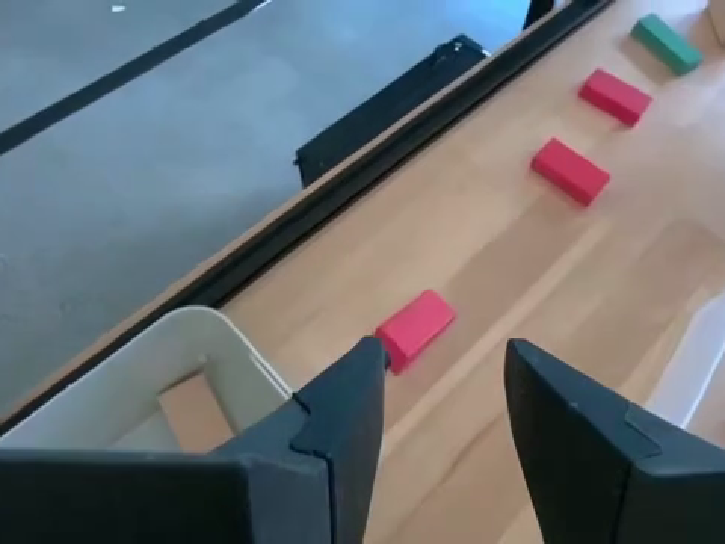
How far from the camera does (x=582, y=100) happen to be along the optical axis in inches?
17.84

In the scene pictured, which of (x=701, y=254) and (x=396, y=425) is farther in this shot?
(x=701, y=254)

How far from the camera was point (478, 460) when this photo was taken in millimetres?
313

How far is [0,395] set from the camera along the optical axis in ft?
3.69

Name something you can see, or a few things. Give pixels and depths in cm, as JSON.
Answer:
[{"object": "tan block", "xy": [194, 411], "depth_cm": 31.3}]

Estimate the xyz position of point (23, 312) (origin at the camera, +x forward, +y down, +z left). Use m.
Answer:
(1.218, 0.096, 0.801)

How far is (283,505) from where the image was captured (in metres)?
0.04

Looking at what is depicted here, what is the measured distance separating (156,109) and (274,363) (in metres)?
1.43

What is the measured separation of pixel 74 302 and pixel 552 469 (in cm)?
135.9

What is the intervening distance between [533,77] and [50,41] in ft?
5.86

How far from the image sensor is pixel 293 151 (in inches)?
56.85

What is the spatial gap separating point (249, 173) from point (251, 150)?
0.09 m

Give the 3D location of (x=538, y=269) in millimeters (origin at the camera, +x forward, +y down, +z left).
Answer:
(375, -2, -139)

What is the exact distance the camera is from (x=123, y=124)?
1.50 meters

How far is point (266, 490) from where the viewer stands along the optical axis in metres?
0.04

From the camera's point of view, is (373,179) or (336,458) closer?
(336,458)

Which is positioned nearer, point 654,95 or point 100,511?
point 100,511

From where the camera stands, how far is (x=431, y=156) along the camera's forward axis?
16.63 inches
